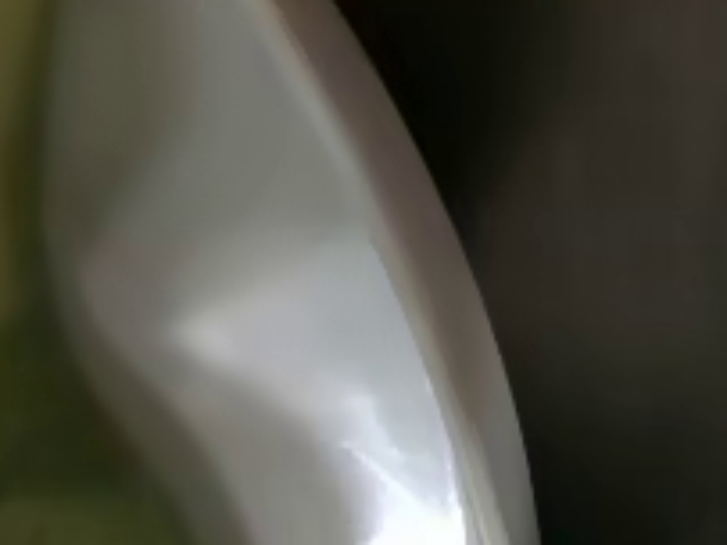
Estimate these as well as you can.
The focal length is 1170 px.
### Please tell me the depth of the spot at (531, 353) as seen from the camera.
10.2 cm

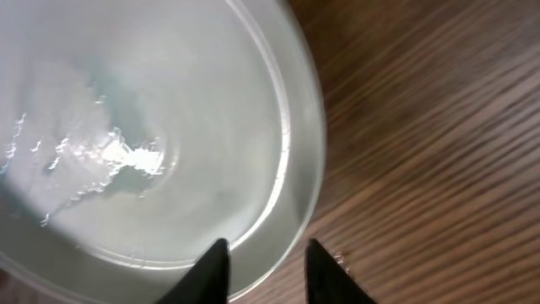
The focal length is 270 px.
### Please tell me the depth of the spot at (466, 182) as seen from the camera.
11.4 cm

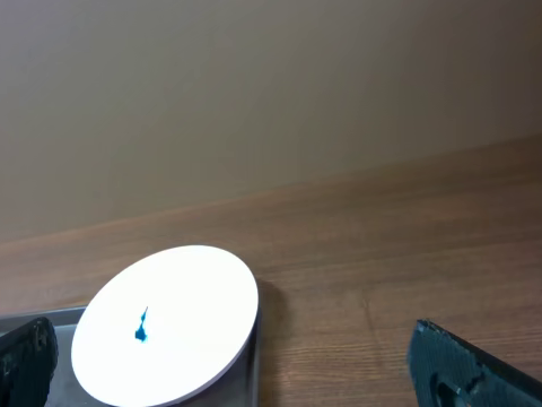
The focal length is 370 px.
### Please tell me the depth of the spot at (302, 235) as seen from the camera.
48.3 cm

